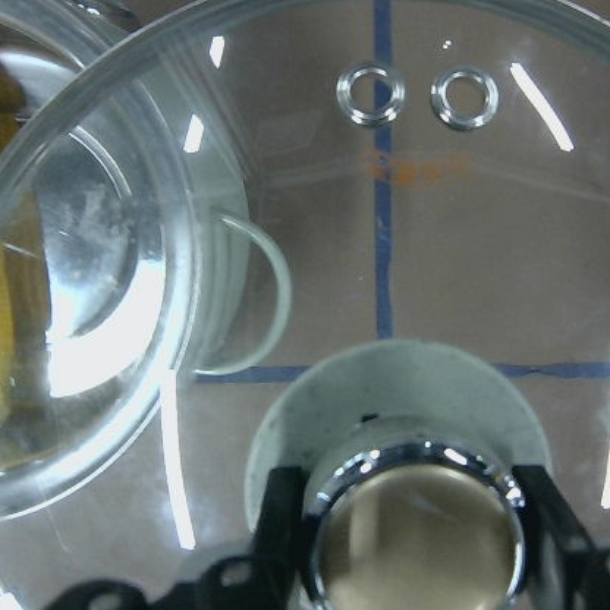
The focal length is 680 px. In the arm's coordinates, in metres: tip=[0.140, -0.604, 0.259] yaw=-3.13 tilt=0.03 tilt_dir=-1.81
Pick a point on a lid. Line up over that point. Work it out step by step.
Lid: at (358, 222)
Where the gripper would land: (408, 508)
Error right in the image ~ -0.009 m
Error up in the image ~ 0.064 m
Image right, in the arm's axes = (cos(yaw), sin(yaw)) = (cos(-3.13), sin(-3.13)) = (-1.000, -0.012)
Image up, in the arm's axes = (-sin(yaw), cos(yaw)) = (0.012, -1.000)
Move = error right * image right + error up * image up = -0.009 * (-1.000, -0.012) + 0.064 * (0.012, -1.000) = (0.010, -0.064) m
Goal = tip + move = (0.140, -0.604) + (0.010, -0.064) = (0.150, -0.668) m
Distance to move = sqrt(0.010**2 + (-0.064)**2) = 0.065 m
Lined up to begin with (within 0.02 m)? 0.065 >= 0.02, so no
